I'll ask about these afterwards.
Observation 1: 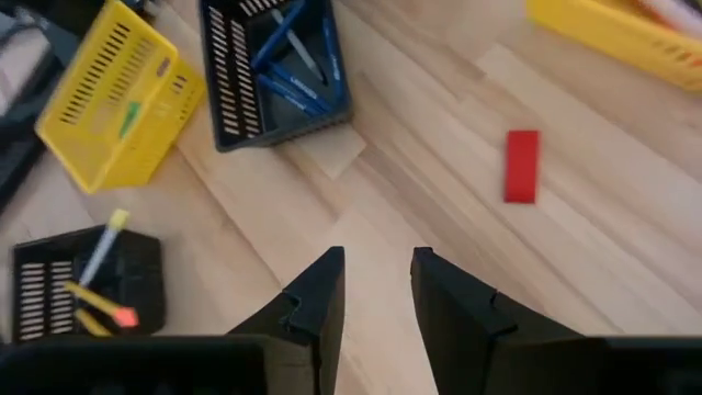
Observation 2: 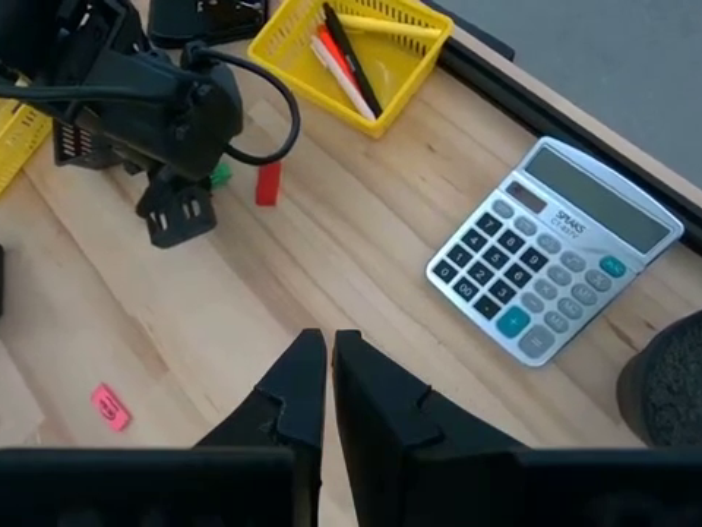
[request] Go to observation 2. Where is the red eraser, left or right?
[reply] left
